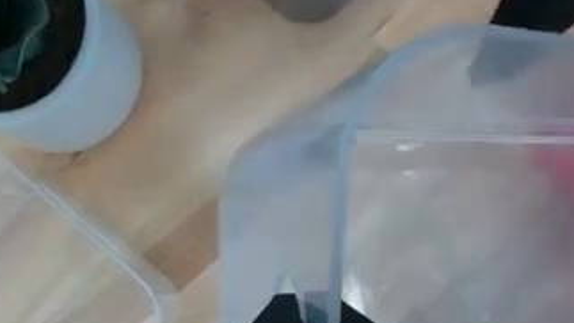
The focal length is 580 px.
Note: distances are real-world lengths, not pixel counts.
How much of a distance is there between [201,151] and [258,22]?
83 millimetres

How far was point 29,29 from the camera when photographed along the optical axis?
0.647ft

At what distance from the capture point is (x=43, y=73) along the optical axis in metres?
0.271

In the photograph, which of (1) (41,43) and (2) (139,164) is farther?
(2) (139,164)

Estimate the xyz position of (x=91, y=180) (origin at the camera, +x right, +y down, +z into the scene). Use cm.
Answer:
(-11.6, 1.1, 33.5)

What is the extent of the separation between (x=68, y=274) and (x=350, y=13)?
22.4cm

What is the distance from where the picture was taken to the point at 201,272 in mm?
323

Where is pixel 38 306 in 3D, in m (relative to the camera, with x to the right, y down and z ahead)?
(-0.147, 0.085, 0.323)

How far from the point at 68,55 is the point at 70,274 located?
0.424 feet

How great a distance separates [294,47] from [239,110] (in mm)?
49

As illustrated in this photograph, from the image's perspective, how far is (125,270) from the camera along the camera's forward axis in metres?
0.325

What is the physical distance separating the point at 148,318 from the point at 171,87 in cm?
13.6

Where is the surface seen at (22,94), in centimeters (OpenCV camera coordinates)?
(-12.6, -3.1, 26.9)

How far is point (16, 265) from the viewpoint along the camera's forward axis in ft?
1.074

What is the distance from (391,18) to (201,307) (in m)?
0.199

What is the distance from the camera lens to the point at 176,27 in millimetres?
349

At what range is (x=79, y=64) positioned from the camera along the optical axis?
10.65 inches

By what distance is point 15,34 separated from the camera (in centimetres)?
20.5

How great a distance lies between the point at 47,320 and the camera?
321 millimetres
